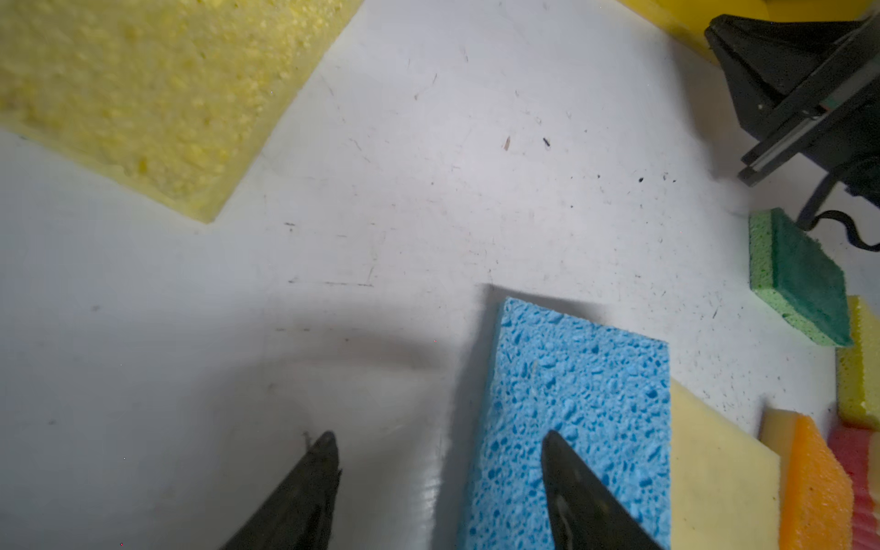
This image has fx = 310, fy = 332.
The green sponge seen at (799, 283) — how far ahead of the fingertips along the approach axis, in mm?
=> about 143 mm
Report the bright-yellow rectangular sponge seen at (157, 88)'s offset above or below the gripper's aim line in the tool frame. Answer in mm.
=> up by 91 mm
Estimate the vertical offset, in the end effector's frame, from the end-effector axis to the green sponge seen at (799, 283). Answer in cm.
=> down by 2.9 cm
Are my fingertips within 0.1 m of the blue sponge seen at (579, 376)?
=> yep
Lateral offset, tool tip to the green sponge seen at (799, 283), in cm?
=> right by 28.1 cm
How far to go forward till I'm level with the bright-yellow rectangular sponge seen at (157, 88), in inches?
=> about 1.5 in
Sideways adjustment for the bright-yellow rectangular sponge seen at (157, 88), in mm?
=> left by 78 mm
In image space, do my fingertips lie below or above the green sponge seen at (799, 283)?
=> below
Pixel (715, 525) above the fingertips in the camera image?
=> nope
